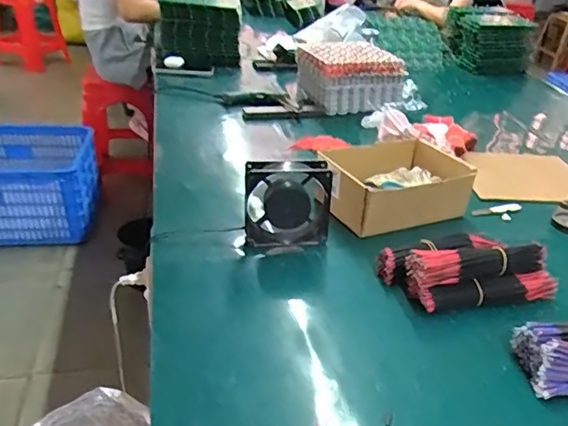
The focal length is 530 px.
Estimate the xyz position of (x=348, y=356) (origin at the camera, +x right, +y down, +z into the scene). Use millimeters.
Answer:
(75, 168, 605)

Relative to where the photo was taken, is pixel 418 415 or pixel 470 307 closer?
pixel 418 415

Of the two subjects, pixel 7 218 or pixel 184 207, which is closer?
pixel 184 207

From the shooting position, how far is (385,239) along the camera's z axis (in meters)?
0.822

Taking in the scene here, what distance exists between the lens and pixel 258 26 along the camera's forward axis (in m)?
2.473

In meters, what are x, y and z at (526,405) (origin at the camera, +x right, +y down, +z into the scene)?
(0.264, 0.209, 0.546)

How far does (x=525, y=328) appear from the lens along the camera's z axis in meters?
0.582

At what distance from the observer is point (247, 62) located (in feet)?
5.652

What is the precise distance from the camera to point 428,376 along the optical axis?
571 millimetres

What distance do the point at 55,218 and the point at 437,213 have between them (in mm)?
1603

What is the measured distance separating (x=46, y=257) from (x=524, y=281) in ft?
5.553

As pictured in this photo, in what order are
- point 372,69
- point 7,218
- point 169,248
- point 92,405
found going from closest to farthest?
point 92,405 < point 169,248 < point 372,69 < point 7,218

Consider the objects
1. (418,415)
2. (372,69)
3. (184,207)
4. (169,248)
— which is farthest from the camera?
(372,69)

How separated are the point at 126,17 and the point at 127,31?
0.053 metres

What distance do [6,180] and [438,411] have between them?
70.58 inches

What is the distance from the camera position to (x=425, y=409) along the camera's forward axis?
0.528 meters

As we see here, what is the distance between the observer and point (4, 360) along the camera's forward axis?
4.800 ft

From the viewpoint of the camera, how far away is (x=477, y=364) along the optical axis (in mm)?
588

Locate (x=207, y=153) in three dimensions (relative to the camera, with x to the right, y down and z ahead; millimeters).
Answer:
(-158, -124, 1132)

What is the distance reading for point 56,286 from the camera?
1.811 meters

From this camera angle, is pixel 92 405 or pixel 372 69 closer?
pixel 92 405

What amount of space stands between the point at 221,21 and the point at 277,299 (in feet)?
3.742

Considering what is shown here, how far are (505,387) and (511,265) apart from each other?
0.600 feet
